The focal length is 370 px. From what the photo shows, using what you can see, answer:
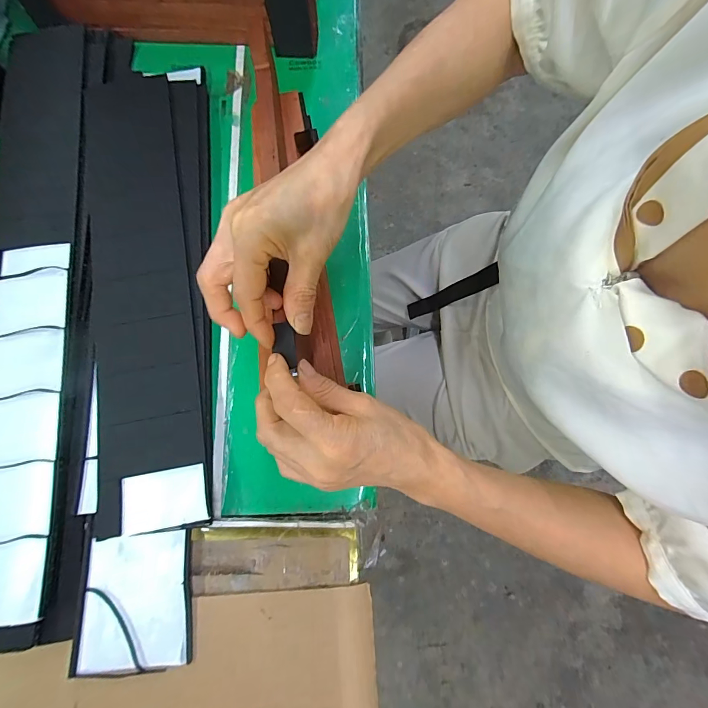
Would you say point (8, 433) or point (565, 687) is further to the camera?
point (565, 687)

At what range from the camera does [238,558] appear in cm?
34.2

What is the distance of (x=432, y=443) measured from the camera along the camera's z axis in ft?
0.78

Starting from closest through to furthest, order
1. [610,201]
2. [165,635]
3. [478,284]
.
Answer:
[610,201] < [165,635] < [478,284]

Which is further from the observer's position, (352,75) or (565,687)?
(565,687)

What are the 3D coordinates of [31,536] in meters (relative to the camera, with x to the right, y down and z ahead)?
(-0.283, 0.161, 0.323)

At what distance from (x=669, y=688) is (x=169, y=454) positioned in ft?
4.22

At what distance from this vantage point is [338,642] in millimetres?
324

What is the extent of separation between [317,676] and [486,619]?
811mm

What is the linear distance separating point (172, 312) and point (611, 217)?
36.4 cm

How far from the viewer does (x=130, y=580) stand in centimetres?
32.8

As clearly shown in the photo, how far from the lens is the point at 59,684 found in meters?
0.32

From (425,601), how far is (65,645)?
0.83 m

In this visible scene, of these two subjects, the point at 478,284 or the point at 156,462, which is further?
the point at 478,284

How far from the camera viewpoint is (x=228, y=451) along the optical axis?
365 mm

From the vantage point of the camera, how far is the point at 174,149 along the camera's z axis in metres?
0.42

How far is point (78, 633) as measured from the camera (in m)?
0.32

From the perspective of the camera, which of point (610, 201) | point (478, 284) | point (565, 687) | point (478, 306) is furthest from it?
point (565, 687)

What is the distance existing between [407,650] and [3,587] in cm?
91.8

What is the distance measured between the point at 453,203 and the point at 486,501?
1159 mm

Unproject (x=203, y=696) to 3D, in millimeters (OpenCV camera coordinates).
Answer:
(-128, 290, 312)

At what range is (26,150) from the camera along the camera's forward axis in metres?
0.43

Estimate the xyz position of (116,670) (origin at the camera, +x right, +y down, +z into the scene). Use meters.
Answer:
(-0.203, 0.271, 0.315)
